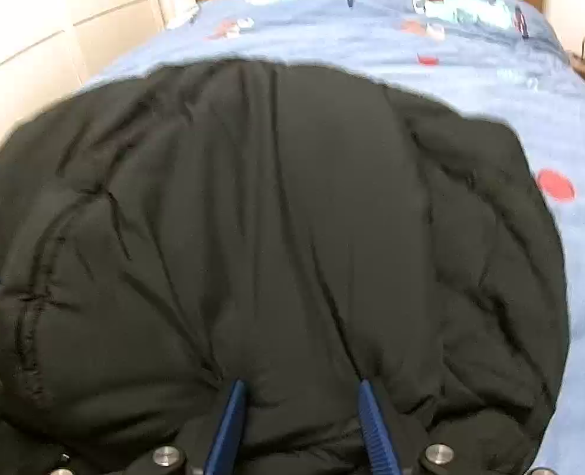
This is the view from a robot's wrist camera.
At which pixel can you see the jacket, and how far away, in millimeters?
[278, 225], 134 mm
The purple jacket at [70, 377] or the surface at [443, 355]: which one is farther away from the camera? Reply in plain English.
I can't answer that: there isn't a purple jacket in the photo.
